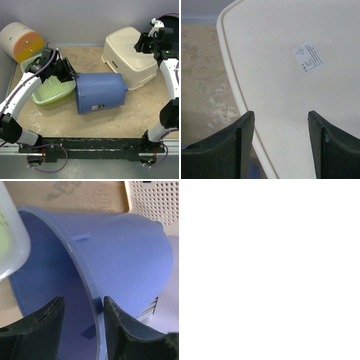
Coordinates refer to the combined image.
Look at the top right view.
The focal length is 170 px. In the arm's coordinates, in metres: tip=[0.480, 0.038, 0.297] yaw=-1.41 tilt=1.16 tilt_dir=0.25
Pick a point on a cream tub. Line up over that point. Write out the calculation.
Cream tub: at (332, 78)
Going straight down, the gripper lands at: (295, 122)
Error right in the picture ≈ 0.055 m
Error up in the picture ≈ 0.061 m
Picture right, in the arm's axes = (cos(yaw), sin(yaw)) = (cos(-1.41), sin(-1.41)) = (0.160, -0.987)
Picture up, in the arm's axes = (-sin(yaw), cos(yaw)) = (0.987, 0.160)
Move = error right × picture right + error up × picture up = 0.055 × (0.160, -0.987) + 0.061 × (0.987, 0.160) = (0.069, -0.045) m
Goal = tip + move = (0.480, 0.038) + (0.069, -0.045) = (0.549, -0.007) m
Length of the move = √(0.069² + (-0.045)²) = 0.082 m
Already lined up (within 0.02 m)? 0.082 ≥ 0.02, so no
